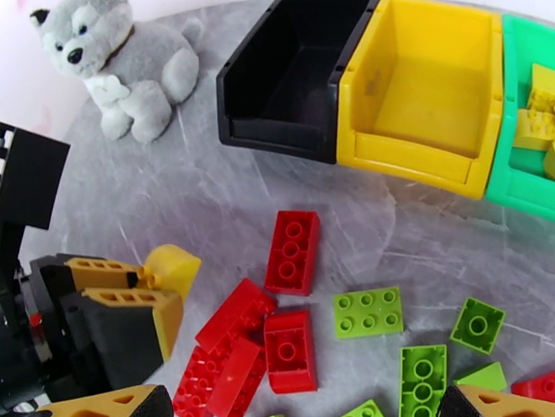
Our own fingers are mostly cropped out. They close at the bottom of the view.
Q1. Sideways, where's the green bin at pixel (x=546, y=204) compared to the fingertips? Round it. Say it as you would aloud.
A1. Right seven inches.

Q2. Does the hand's line of travel pass the loose red legos at a distance of 1 inch or less?
A2. Nope.

Q3. What is the forward (approach-axis) distance from the jaw tips to the loose red legos? Round it. Say it as you would aloud.
A3. Seven inches.

Q4. Measured only along the gripper's pointing direction, how far away from the fingertips is the green bin? Round it. Say it as you would aloud.
A4. Six inches.

